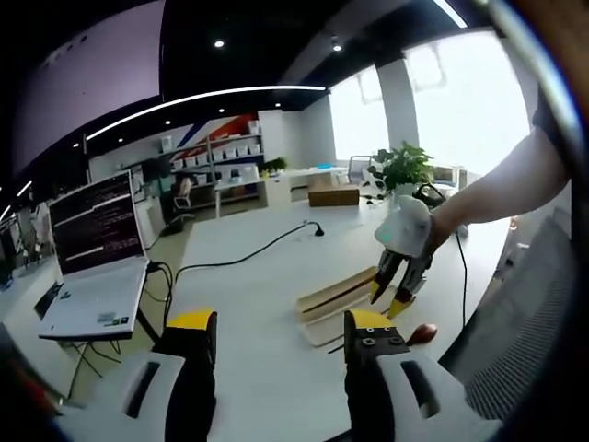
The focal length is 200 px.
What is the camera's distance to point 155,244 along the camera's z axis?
310.3cm

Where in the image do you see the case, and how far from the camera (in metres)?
(336, 296), 0.403 metres

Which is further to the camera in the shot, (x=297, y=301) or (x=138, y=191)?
(x=138, y=191)

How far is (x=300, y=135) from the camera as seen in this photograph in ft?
18.616

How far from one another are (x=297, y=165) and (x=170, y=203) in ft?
12.469

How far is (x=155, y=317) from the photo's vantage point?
140.9 centimetres

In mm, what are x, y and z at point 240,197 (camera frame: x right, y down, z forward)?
(-1257, -668, 4868)

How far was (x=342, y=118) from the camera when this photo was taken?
12.616 feet

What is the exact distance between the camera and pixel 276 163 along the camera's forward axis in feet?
11.270

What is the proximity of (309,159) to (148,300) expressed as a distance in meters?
5.307

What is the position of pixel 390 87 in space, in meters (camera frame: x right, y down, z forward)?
(1.628, -2.183, 2.255)

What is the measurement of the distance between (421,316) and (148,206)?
4.274 meters

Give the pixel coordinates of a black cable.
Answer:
(250,257)

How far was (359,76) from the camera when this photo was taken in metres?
2.905

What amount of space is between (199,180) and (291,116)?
11.060 feet

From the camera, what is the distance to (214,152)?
4929 mm

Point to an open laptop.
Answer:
[97,267]

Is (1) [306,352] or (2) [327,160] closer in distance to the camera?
(1) [306,352]

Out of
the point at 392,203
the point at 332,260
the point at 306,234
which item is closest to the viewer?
the point at 332,260

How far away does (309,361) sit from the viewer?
265 millimetres
